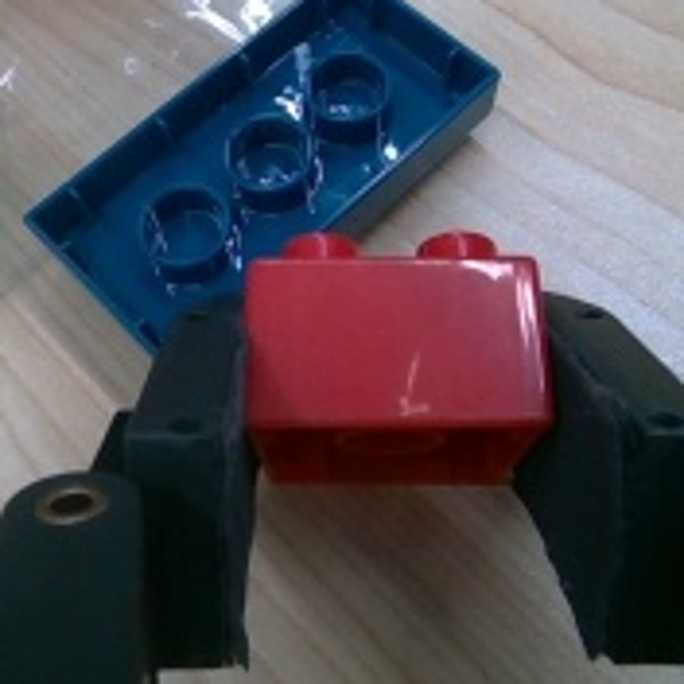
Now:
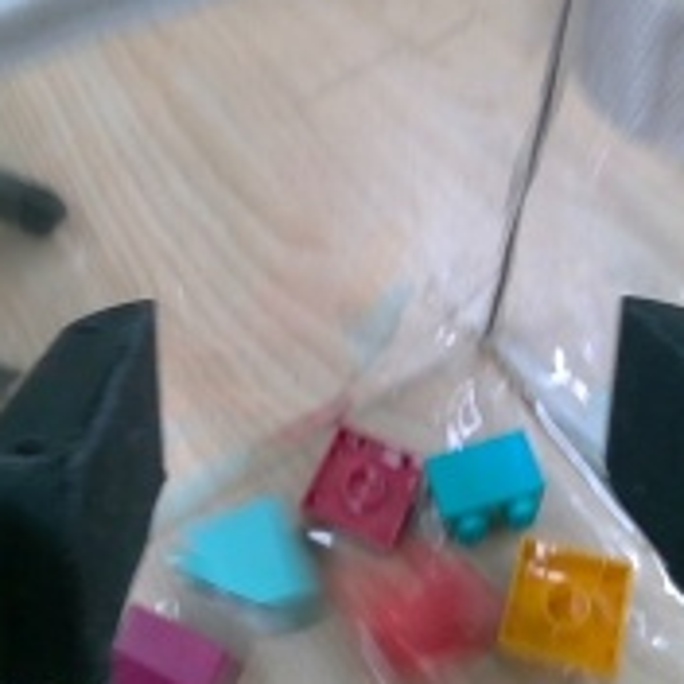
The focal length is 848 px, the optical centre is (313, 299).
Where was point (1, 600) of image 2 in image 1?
on the gripper
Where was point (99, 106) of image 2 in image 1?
out of view
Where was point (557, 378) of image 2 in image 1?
out of view
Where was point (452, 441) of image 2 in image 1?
out of view
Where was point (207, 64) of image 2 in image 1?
out of view
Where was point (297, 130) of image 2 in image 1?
out of view
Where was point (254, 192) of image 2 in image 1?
out of view
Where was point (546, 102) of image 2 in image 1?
out of view
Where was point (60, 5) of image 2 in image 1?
out of view
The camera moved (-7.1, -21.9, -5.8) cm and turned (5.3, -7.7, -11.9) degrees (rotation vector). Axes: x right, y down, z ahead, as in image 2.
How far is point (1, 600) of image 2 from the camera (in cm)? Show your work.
In image 1: it moves with the camera, so can't triangulate
Depth ≈ 7.0 cm
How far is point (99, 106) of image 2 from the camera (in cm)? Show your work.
In image 1: out of view, so can't triangulate
Depth ≈ 37.7 cm
